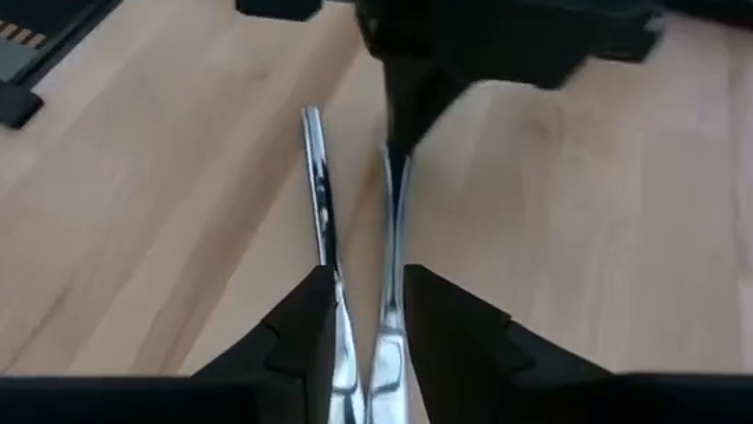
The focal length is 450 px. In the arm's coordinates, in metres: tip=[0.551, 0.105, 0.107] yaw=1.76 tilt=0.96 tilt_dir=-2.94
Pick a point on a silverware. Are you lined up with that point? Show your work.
Silverware: pixel (345, 399)
Going straight down, the gripper lands at: (353, 382)
Offset right in the image ~ -0.003 m
Offset up in the image ~ -0.007 m
Image right, in the arm's axes = (cos(yaw), sin(yaw)) = (cos(1.76), sin(1.76)) = (-0.188, 0.982)
Image up, in the arm's axes = (-sin(yaw), cos(yaw)) = (-0.982, -0.188)
Move = offset right * image right + offset up * image up = -0.003 * (-0.188, 0.982) + (-0.007) * (-0.982, -0.188) = (0.007, -0.002) m
Target = tip + move = (0.551, 0.105) + (0.007, -0.002) = (0.558, 0.103) m
Distance to move = sqrt(0.007**2 + (-0.002)**2) = 0.007 m
Lined up (within 0.02 m)? 0.007 < 0.02, so yes
